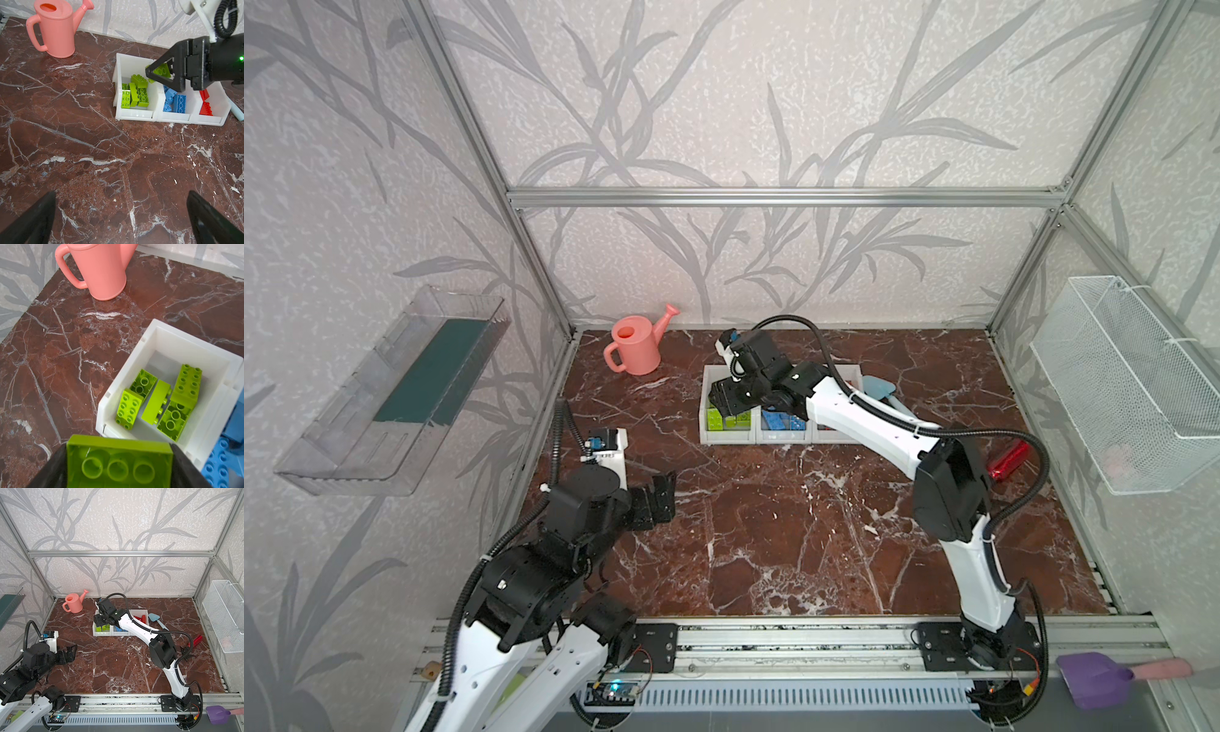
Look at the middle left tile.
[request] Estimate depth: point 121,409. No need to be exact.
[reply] 23 cm
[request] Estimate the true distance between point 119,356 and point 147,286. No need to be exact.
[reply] 17 cm
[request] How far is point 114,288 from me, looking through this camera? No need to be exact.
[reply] 32 cm
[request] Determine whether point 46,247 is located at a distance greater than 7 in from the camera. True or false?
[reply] True
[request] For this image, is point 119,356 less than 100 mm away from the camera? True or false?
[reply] False
